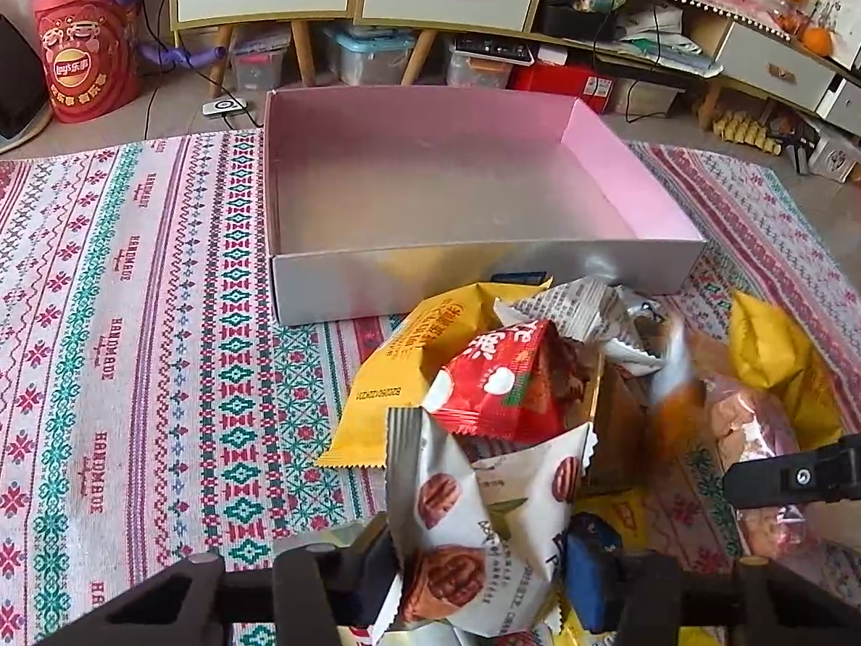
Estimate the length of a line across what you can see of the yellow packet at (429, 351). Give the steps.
Real span ~ 10.9 cm
Edges: (325, 467), (493, 282)
Span in pixels = sqrt((493 - 325)**2 + (467 - 282)**2) = 250 px
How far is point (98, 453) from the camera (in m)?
0.198
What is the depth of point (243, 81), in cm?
98.0
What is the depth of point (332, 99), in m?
0.340
